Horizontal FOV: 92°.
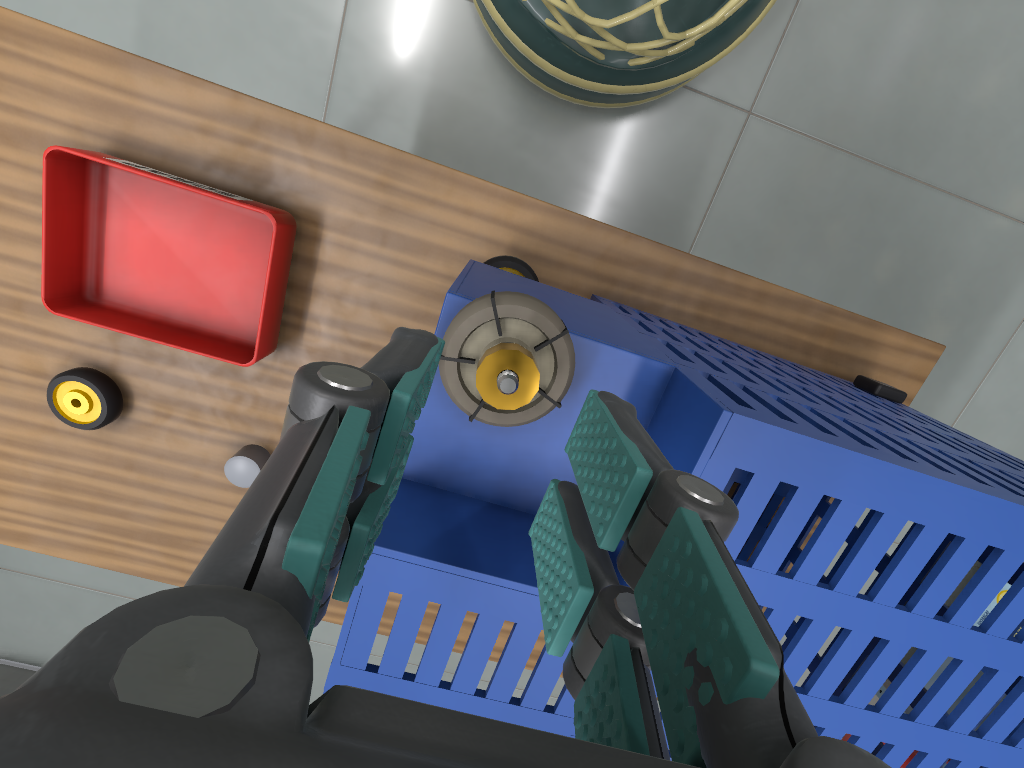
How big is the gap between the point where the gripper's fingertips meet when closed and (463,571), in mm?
93

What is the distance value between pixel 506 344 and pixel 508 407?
25 mm

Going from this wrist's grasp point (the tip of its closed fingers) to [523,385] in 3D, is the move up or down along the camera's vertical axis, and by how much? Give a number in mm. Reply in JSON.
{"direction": "up", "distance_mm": 22}

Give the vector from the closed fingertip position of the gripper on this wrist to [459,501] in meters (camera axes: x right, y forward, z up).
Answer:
(-0.020, 0.118, -0.036)

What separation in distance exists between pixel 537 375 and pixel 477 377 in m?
0.023

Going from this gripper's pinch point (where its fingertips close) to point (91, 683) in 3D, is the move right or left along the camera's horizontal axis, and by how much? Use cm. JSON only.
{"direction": "left", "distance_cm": 2.0}

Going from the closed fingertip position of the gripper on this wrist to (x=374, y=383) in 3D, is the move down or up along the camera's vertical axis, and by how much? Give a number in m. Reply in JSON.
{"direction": "up", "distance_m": 0.023}

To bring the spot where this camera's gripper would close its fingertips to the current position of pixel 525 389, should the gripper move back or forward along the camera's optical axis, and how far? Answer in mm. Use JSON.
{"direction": "forward", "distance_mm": 64}

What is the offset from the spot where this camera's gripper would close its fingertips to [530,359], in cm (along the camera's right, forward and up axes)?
(1.3, 6.0, 3.2)

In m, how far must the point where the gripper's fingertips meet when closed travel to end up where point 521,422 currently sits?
0.088

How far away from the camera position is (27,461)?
48.8 cm

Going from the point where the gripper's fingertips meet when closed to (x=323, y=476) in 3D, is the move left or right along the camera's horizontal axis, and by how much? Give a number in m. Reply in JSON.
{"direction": "left", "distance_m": 0.016}

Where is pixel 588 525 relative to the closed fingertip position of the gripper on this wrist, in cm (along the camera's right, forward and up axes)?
(2.6, 0.1, -1.4)

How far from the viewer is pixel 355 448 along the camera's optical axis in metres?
0.067

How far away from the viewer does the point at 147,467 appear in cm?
49.3

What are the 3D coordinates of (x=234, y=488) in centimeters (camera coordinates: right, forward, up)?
(-28.2, 50.2, -10.6)

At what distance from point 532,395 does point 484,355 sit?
24 millimetres

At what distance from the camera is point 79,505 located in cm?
50.5

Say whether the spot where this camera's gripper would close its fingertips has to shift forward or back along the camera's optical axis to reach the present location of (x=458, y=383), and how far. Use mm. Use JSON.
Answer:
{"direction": "forward", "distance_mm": 81}

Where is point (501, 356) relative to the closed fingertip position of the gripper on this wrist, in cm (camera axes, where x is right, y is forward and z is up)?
(0.2, 5.9, 3.3)
